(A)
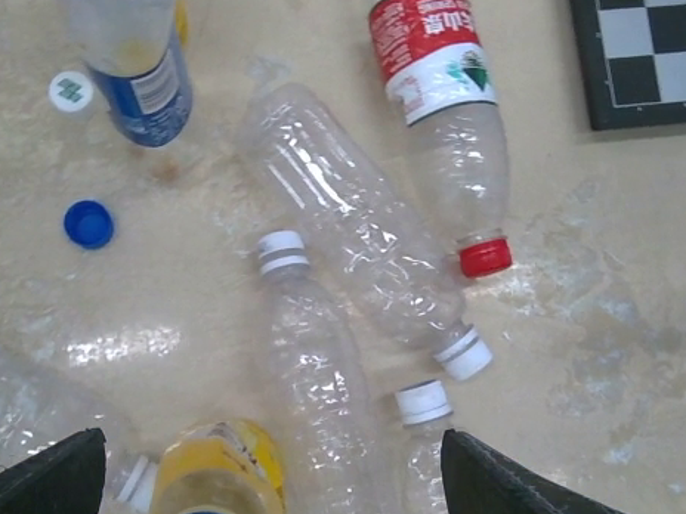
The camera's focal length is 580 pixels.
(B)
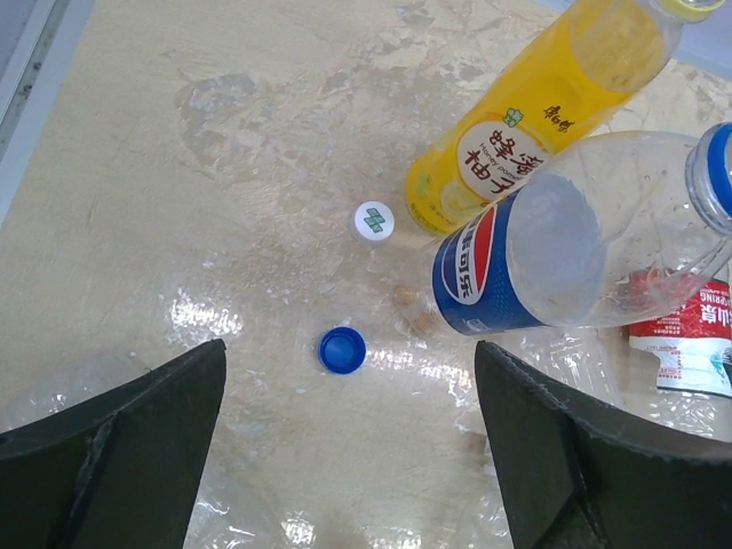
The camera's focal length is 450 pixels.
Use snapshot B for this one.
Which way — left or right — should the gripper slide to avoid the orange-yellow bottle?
left
